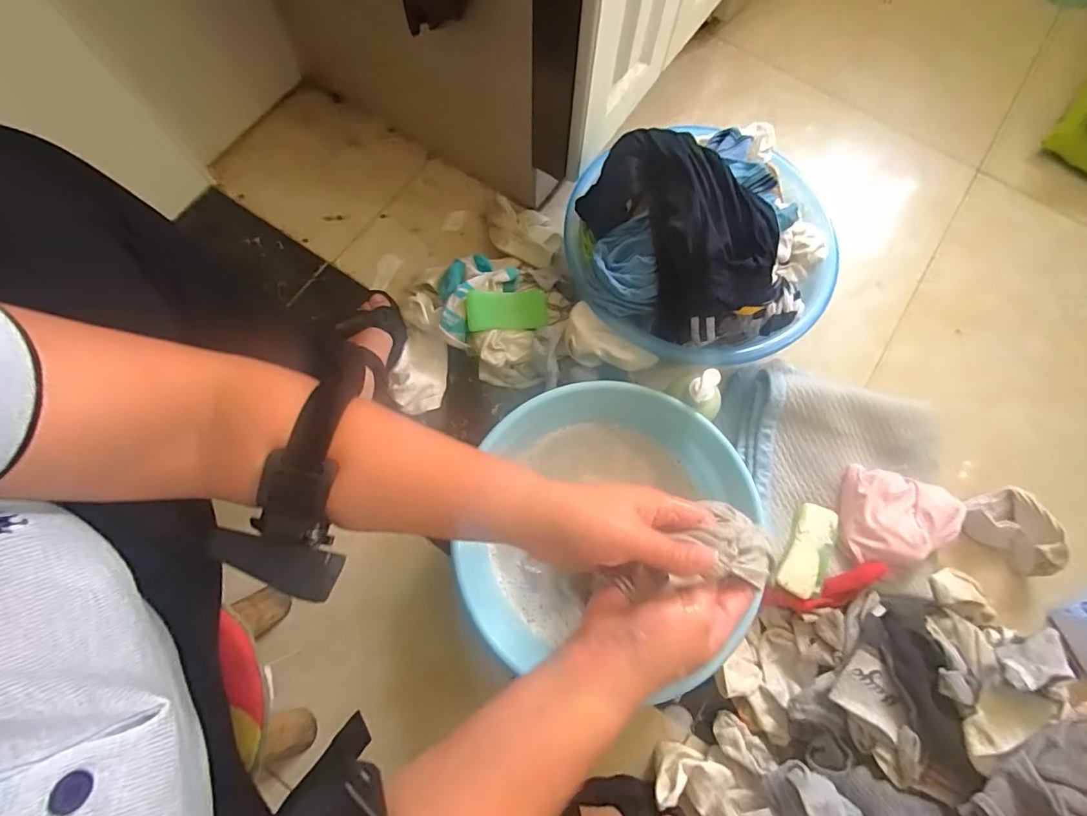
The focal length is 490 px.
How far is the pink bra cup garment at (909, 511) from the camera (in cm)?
61.6
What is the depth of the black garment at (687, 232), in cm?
59.7
